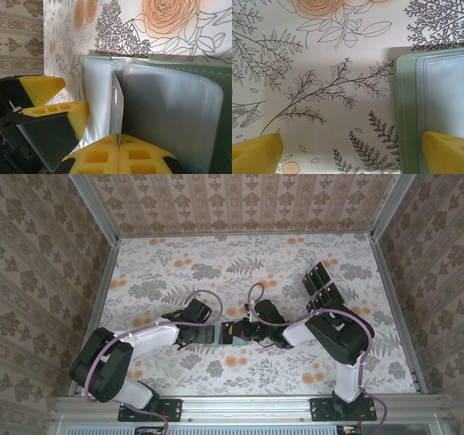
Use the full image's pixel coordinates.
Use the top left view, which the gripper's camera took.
Ranking pixel (x=108, y=15) and the thin credit card at (x=118, y=105) by depth, the farther comes out as pixel (x=108, y=15).
The z-distance from the camera to pixel (x=46, y=38) is 42.6 cm.
Measured point to point, pixel (x=46, y=38) and the thin credit card at (x=118, y=105) are 42.0 cm apart.
Pixel (x=106, y=143) appears at a camera distance of 7.7 cm.
From the viewpoint of this photo, pixel (x=37, y=81) is 21.0 cm away.
For pixel (x=10, y=43) versus pixel (x=78, y=152), closer to the camera is pixel (x=78, y=152).
